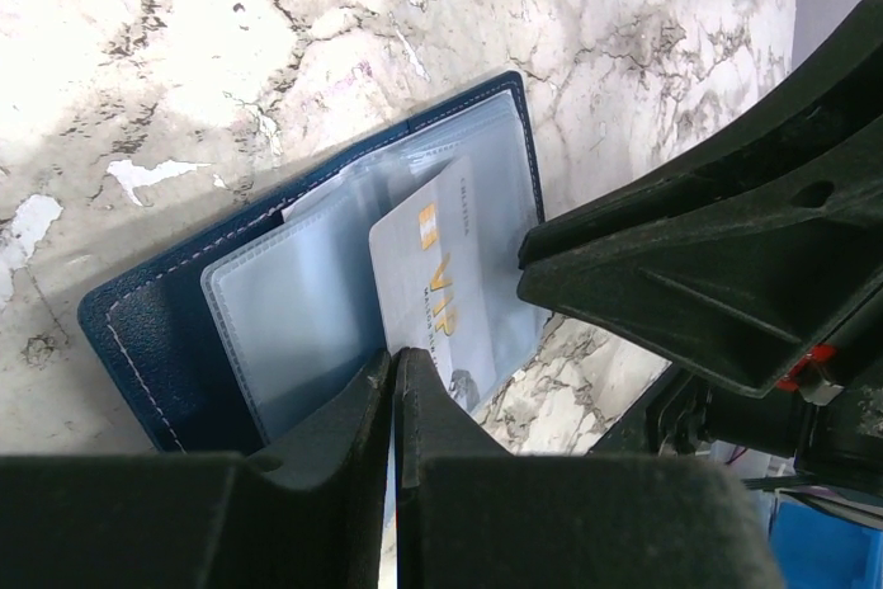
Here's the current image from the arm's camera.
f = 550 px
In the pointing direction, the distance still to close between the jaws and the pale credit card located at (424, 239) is 1in.
